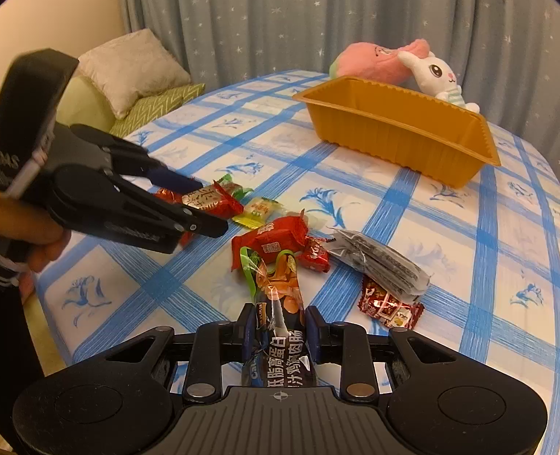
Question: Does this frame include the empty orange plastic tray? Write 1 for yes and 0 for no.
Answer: 1

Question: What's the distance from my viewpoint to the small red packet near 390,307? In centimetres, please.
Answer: About 16.6cm.

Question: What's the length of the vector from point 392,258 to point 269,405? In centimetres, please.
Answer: Roughly 15.0cm in a straight line.

